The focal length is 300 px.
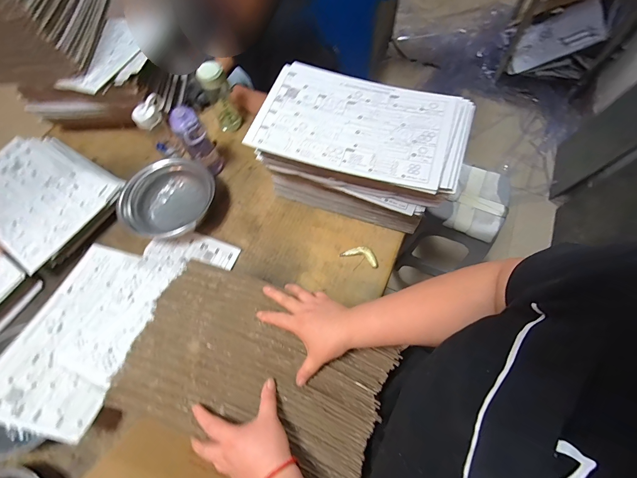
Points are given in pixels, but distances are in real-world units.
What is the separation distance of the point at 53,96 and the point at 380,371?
1.171m

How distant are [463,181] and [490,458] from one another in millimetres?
1086

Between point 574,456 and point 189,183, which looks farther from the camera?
point 189,183

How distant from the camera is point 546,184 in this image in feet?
5.523

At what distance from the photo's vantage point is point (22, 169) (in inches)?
34.92

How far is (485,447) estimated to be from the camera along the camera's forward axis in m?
0.207

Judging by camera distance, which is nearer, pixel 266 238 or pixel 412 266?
pixel 266 238

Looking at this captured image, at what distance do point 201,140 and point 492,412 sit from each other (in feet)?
2.768

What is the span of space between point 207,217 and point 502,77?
2.083 m

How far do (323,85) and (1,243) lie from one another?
0.918 meters

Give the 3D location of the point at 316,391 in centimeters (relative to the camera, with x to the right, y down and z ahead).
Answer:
(-0.3, 22.8, 45.6)

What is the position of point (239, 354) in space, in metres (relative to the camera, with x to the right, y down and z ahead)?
(-0.125, 0.183, 0.481)

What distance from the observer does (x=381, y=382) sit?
0.455 metres

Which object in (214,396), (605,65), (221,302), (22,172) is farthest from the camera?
(605,65)

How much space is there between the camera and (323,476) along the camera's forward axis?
1.361 feet

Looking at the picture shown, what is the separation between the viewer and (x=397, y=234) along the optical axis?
80.8 centimetres

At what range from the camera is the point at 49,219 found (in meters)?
0.817

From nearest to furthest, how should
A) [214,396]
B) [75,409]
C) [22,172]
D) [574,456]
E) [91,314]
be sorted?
[574,456], [214,396], [75,409], [91,314], [22,172]

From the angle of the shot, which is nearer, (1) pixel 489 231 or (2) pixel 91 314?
(2) pixel 91 314

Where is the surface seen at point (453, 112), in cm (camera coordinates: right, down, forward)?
(27.8, -26.1, 62.8)

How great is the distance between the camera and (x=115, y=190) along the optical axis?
848 mm

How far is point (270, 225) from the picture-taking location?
839mm

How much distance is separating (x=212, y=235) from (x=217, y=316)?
0.377m
